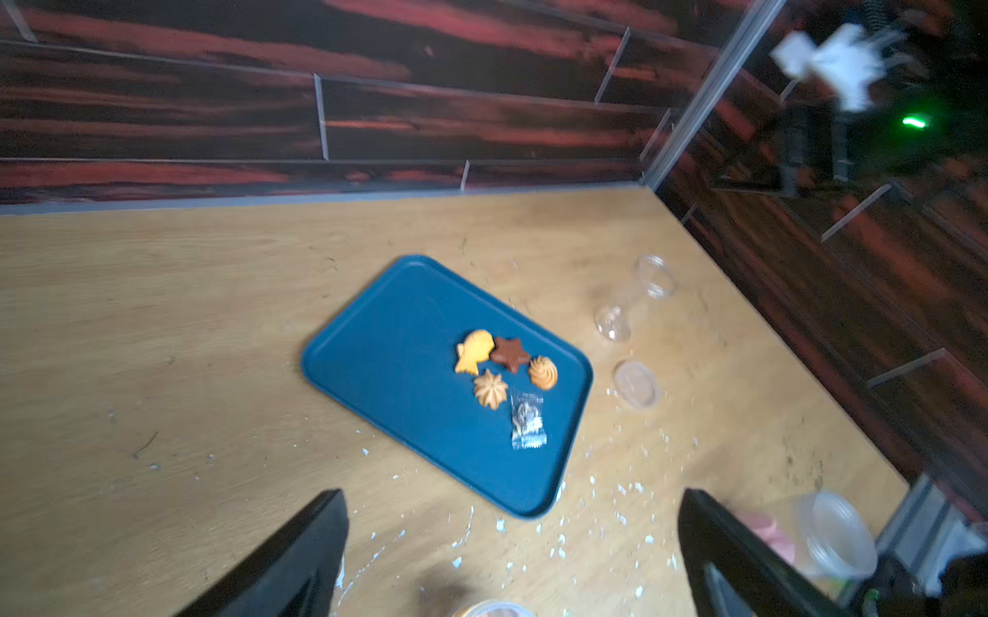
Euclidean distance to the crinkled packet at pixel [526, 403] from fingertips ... 32 centimeters
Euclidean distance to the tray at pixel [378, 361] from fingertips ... 34 centimeters
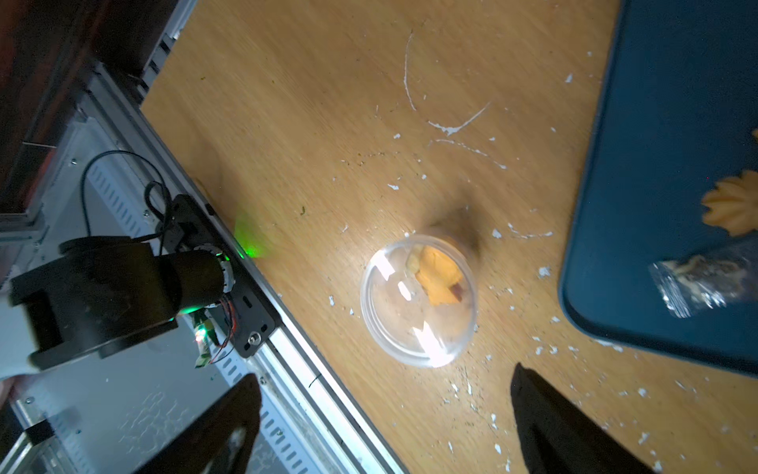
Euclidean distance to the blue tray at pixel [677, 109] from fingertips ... 27 centimeters
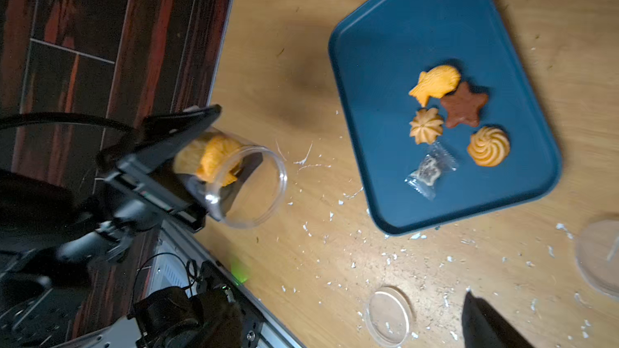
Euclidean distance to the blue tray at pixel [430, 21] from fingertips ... 35 centimeters
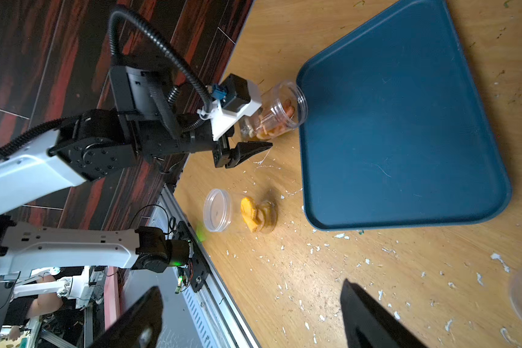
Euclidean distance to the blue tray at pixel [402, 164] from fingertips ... 27 centimeters
